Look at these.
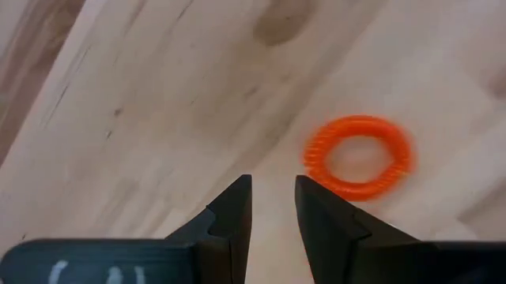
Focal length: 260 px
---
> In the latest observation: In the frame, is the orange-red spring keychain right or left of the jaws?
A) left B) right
B)
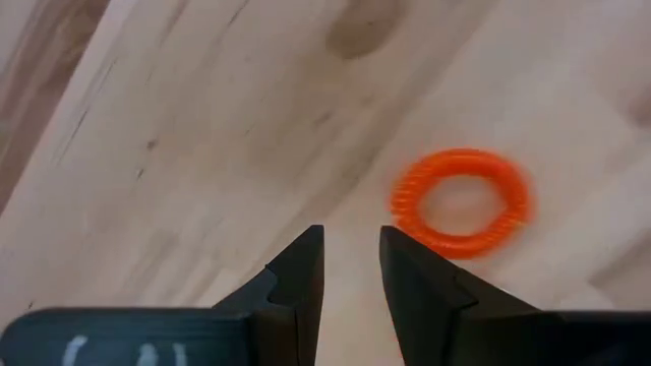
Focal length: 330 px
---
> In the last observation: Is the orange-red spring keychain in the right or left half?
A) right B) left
A)
